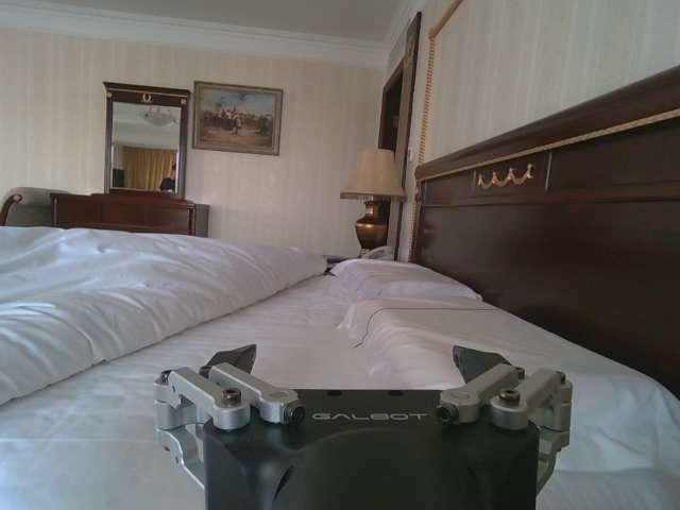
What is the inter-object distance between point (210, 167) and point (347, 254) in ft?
5.058

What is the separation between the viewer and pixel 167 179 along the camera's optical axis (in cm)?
385.1

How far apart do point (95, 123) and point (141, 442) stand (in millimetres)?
4043

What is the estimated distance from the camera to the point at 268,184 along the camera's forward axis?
3.961 m

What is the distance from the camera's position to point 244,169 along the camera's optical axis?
3930mm

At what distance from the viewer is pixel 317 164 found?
13.038ft

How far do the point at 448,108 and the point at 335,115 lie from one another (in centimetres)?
206.5

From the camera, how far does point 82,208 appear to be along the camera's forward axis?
133.68 inches

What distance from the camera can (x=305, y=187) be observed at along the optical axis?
399.0cm

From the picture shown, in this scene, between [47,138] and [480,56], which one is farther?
[47,138]

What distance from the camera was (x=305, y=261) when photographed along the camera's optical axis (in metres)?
1.767

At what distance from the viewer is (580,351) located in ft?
2.420

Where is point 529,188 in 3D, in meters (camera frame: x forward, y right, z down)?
(1.174, 0.554, -0.196)

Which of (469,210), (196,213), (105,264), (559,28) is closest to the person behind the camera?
(105,264)

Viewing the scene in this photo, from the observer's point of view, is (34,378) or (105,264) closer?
(34,378)

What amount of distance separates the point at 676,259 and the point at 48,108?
15.065 ft

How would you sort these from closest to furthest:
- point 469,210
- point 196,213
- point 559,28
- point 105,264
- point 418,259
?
point 105,264
point 559,28
point 469,210
point 418,259
point 196,213

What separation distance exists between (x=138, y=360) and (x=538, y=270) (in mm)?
1000

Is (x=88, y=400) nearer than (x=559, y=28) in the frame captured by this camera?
Yes

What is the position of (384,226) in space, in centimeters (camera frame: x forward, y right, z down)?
(270.8, 32.3, -20.1)

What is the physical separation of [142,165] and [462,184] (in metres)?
3.185

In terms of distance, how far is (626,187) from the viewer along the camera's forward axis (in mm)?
823

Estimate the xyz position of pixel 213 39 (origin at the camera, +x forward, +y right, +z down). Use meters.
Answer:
(3.776, -1.107, -1.994)
